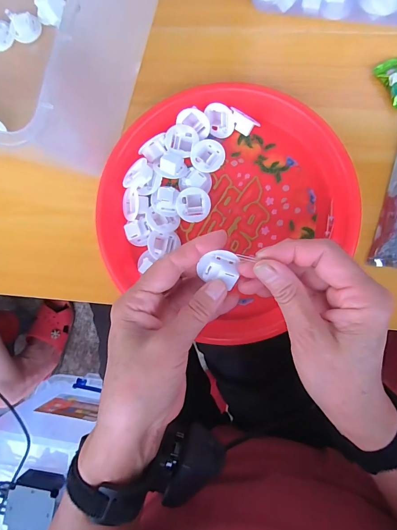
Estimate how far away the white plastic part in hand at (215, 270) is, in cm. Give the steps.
Opposite edges: (196, 271), (238, 271)
Actual size: about 3.0 cm
Size in pixels = 238 - 196 = 42 px
Focal length: about 320 px
Distance = focal length * actual size / size in pixels = 320 * 3.0 / 42 = 22.9 cm
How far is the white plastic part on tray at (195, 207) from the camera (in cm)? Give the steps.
Opposite edges: (175, 205), (211, 205)
Actual size: about 3.5 cm
Size in pixels = 211 - 175 = 36 px
Distance = focal length * actual size / size in pixels = 320 * 3.5 / 36 = 31.1 cm
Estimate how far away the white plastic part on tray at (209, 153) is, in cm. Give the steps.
Opposite edges: (190, 156), (225, 156)
Actual size: about 3.5 cm
Size in pixels = 225 - 190 = 35 px
Distance = focal length * actual size / size in pixels = 320 * 3.5 / 35 = 32.0 cm
